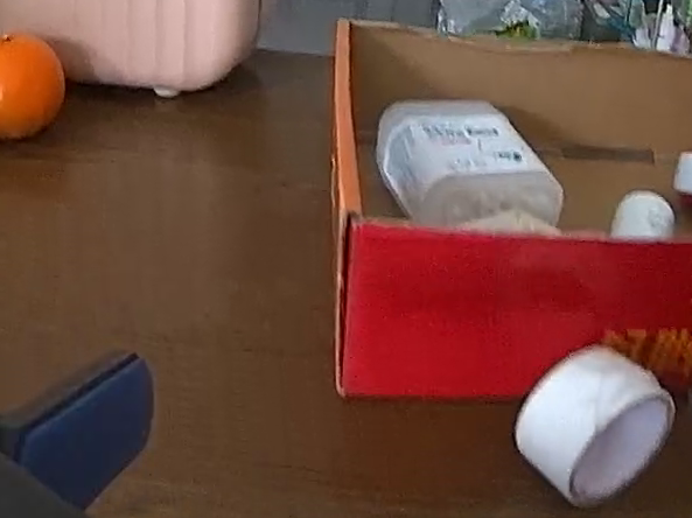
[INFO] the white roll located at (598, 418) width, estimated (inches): 2
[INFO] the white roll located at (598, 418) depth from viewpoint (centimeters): 24
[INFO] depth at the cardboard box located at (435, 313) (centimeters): 28
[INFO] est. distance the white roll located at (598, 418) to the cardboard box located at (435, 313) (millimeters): 66
